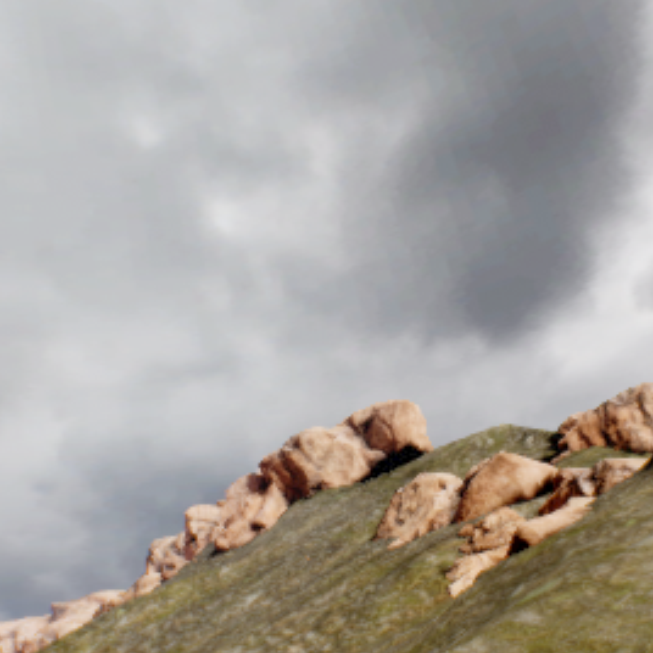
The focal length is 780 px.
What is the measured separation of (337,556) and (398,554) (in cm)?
1623

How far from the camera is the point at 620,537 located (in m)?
24.1

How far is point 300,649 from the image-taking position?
4815 cm

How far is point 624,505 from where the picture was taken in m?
28.3

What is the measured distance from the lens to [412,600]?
48.1 metres

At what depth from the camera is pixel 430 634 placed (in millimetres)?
27313

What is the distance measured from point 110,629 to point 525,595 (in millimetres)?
67873

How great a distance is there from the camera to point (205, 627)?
7301 centimetres

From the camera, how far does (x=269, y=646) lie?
2030 inches

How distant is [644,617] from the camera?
53.7ft

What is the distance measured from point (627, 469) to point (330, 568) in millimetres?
32749

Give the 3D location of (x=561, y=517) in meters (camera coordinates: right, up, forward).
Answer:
(10.05, -8.20, 31.52)

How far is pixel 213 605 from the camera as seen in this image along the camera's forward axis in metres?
80.3

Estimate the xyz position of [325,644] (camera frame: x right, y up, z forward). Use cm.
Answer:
(21, -1959, 4704)

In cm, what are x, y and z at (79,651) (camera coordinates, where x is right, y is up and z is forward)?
(-2329, -3192, 7786)
